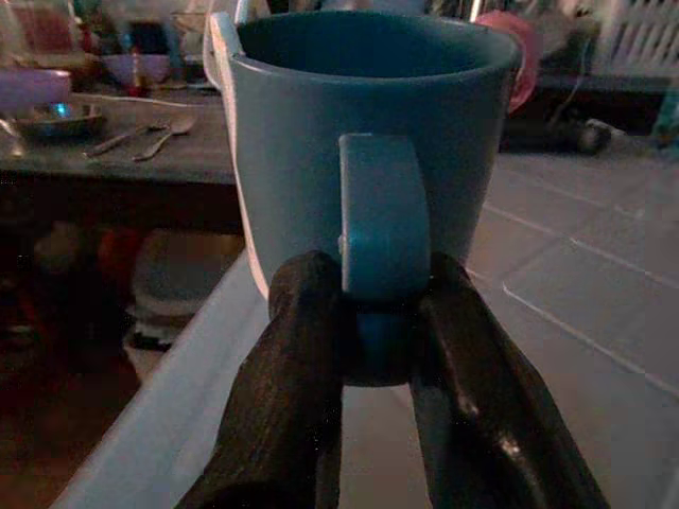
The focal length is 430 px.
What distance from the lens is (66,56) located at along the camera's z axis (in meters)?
0.931

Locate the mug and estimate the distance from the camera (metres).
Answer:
(365, 137), 0.085 metres

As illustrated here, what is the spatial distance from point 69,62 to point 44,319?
555mm

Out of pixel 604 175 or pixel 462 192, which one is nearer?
pixel 462 192

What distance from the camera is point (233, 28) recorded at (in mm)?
110

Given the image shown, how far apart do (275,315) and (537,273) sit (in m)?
0.255

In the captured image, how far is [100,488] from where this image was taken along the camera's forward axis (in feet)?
0.504

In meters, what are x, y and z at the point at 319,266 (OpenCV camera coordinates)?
(-0.004, 0.003, 0.086)

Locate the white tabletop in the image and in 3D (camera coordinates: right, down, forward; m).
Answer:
[552, 309], at (0.124, 0.035, 0.250)

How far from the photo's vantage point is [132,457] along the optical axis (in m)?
0.164

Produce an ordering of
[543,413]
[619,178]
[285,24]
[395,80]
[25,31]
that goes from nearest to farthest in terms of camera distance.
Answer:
[543,413], [395,80], [285,24], [619,178], [25,31]

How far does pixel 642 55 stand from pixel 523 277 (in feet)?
1.772

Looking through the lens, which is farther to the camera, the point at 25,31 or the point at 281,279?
the point at 25,31

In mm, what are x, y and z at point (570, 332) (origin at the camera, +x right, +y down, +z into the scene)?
(125, 45, 232)

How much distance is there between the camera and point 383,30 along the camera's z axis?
151mm

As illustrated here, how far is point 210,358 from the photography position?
211mm

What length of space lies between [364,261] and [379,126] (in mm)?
29

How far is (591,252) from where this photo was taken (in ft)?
1.021

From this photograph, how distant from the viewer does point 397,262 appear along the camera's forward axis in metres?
0.073
